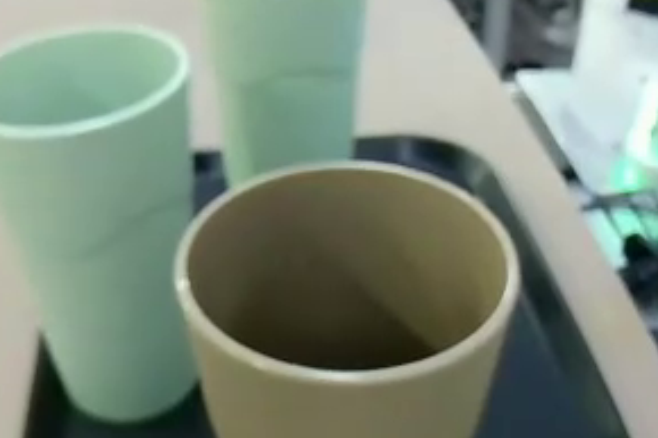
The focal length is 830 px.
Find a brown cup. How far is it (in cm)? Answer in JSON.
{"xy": [350, 291], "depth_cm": 26.1}
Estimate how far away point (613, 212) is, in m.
0.713
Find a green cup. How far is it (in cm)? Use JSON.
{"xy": [82, 189], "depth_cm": 27.9}
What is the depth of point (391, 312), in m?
0.262
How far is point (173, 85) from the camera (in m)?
0.285
